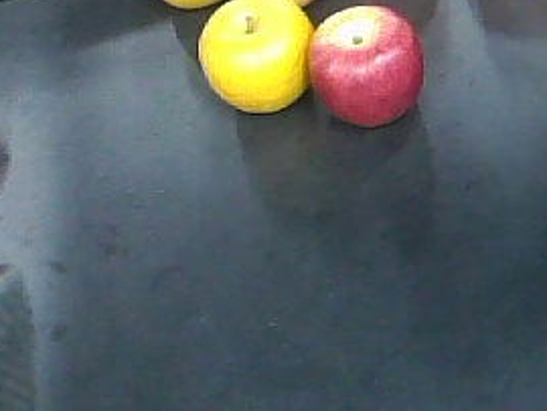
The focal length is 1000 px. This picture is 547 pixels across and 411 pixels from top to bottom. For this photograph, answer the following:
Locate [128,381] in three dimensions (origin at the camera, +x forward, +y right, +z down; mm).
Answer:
(602, -82, 100)

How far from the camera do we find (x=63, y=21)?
0.818m

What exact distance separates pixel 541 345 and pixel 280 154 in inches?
8.59

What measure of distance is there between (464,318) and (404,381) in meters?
0.050

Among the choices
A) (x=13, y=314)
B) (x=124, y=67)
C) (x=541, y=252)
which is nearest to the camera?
(x=13, y=314)

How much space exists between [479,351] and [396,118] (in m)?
0.180

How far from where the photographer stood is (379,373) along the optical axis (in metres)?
0.567

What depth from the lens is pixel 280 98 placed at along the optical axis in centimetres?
67.5

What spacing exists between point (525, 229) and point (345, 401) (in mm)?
148

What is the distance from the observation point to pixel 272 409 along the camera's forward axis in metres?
0.569

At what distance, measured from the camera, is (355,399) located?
56.1 centimetres

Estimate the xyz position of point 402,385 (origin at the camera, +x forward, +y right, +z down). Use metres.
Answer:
(0.560, 0.070, 0.098)

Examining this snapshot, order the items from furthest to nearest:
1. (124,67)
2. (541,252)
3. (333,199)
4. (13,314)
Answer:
1. (124,67)
2. (333,199)
3. (541,252)
4. (13,314)

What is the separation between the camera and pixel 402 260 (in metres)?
0.606

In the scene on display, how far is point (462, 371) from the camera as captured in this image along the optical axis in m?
0.555

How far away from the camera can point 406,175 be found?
0.643 metres

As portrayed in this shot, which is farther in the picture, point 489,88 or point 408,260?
point 489,88

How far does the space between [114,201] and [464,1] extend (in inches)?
11.50

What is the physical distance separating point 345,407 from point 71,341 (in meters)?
0.175

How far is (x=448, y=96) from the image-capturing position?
2.214ft

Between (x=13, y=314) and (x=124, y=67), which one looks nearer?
(x=13, y=314)

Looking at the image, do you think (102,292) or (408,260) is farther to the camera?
(102,292)

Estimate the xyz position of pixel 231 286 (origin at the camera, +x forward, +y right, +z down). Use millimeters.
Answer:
(623, -25, 49)
